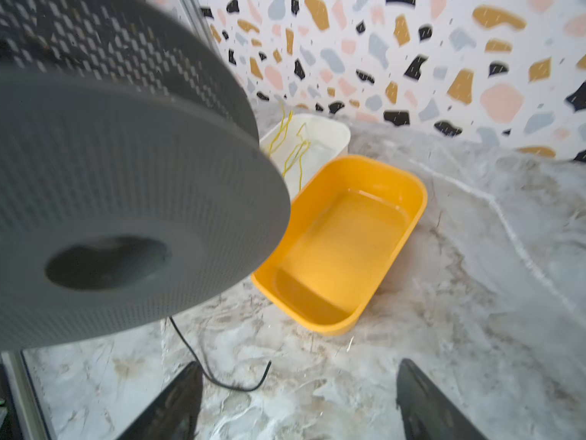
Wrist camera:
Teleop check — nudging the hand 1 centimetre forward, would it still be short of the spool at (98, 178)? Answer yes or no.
Yes

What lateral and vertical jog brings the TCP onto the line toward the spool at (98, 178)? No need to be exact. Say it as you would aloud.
Left: seven centimetres, up: six centimetres

